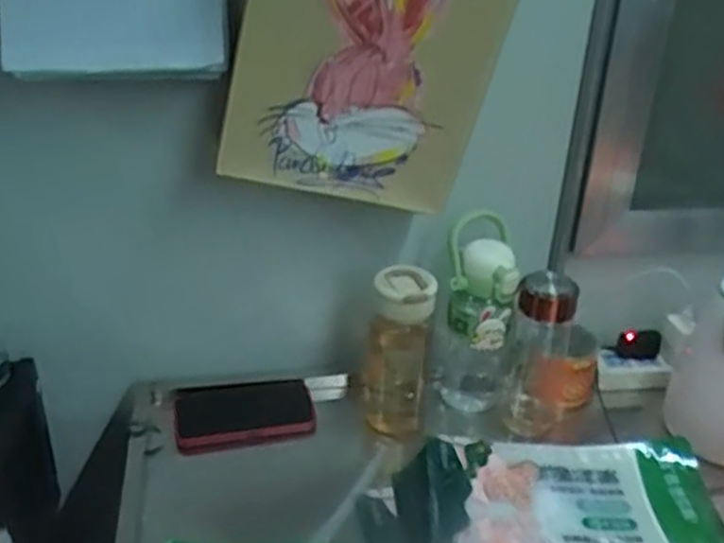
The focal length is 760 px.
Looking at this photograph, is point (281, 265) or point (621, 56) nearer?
point (621, 56)

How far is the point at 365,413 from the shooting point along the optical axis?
0.931m

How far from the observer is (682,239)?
1020 mm

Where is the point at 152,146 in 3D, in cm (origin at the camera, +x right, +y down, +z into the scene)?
(-25.9, -15.5, 93.4)

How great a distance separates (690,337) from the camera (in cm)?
92.0

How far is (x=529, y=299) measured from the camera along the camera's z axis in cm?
84.8

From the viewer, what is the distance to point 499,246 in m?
0.905

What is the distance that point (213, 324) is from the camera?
115.9 cm

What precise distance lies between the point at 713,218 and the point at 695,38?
279mm

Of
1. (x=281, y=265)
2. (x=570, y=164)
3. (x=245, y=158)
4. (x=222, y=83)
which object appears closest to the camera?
(x=222, y=83)

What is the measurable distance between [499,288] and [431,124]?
0.200m

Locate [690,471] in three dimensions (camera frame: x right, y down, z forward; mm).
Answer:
(360, 219, 828)

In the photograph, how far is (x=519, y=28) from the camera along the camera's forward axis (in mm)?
757

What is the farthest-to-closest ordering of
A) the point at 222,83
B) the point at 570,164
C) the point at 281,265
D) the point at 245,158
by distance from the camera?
the point at 281,265, the point at 570,164, the point at 245,158, the point at 222,83

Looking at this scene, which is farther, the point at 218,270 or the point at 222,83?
the point at 218,270

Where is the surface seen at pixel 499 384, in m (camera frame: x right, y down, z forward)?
(0.174, 0.143, 0.954)

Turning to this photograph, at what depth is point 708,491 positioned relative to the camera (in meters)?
0.850

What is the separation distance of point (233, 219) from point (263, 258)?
7.6 centimetres

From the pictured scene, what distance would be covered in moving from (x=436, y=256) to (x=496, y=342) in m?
0.131

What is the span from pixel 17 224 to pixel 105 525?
0.444 m

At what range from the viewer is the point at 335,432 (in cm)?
92.6

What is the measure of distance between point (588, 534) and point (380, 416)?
273mm

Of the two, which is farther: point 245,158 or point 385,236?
point 385,236
